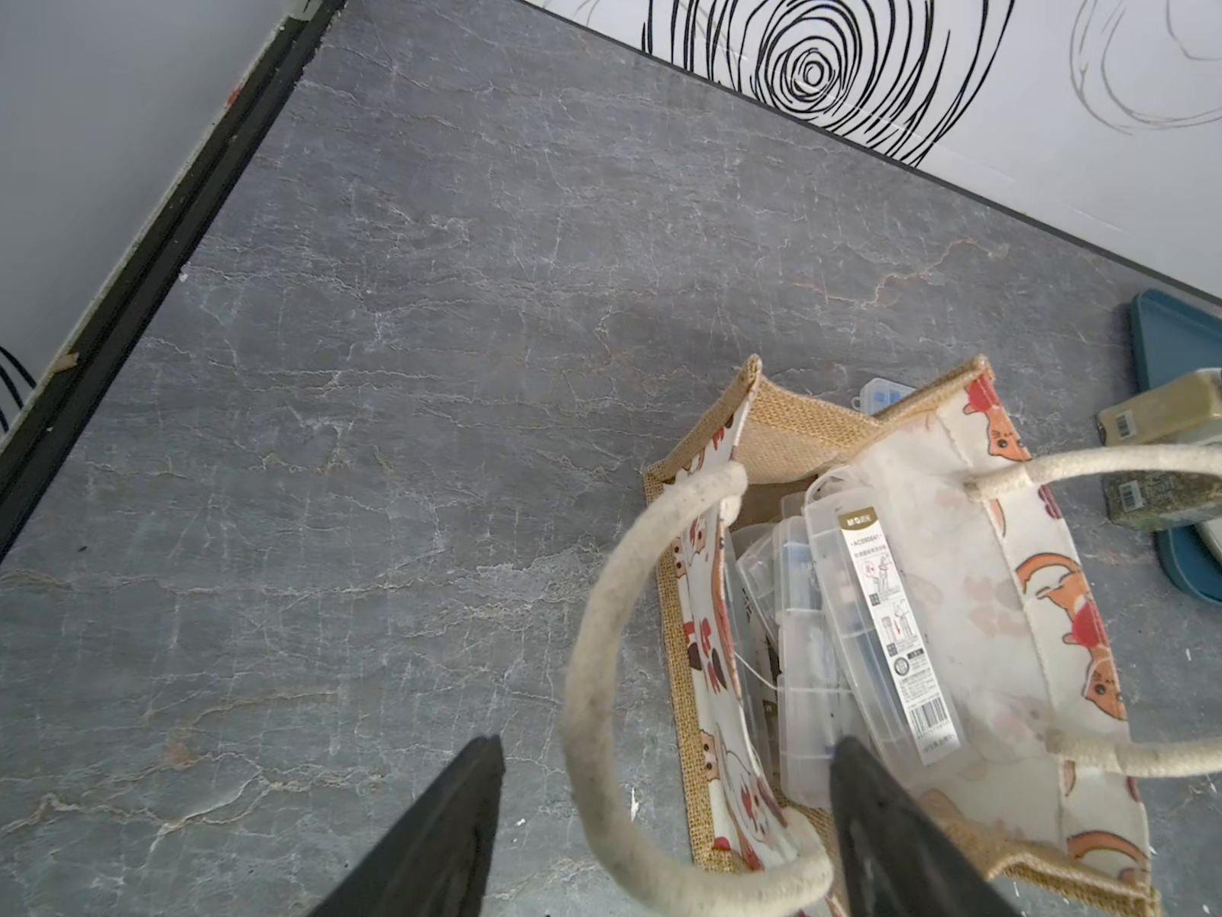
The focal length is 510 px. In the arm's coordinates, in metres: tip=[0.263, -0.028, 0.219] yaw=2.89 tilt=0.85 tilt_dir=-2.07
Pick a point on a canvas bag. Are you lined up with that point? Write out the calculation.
Canvas bag: at (1045, 819)
Where the gripper would land if lowered straight down: (564, 691)
Gap right in the picture ≈ 0.197 m
Gap up in the picture ≈ -0.046 m
Picture right, in the arm's axes = (cos(yaw), sin(yaw)) = (cos(2.89), sin(2.89)) = (-0.969, 0.249)
Picture up, in the arm's axes = (-sin(yaw), cos(yaw)) = (-0.249, -0.969)
Move = gap right × picture right + gap up × picture up = 0.197 × (-0.969, 0.249) + (-0.046) × (-0.249, -0.969) = (-0.179, 0.094) m
New position = tip + move = (0.263, -0.028) + (-0.179, 0.094) = (0.084, 0.066) m
Distance to move = √((-0.179)² + 0.094²) = 0.202 m
Lined up (within 0.02 m)? 0.202 ≥ 0.02, so no
